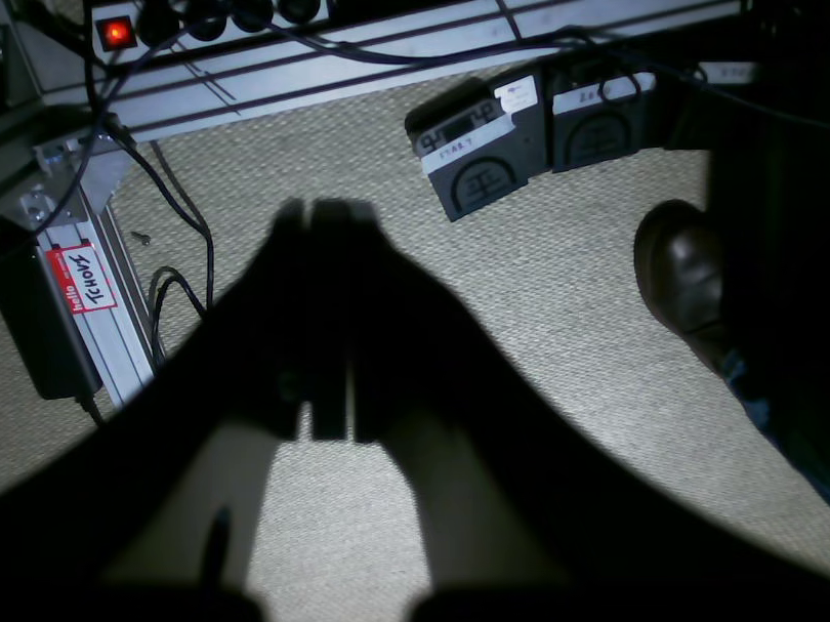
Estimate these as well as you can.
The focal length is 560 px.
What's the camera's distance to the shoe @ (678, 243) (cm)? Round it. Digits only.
63

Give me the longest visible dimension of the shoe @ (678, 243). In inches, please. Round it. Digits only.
7

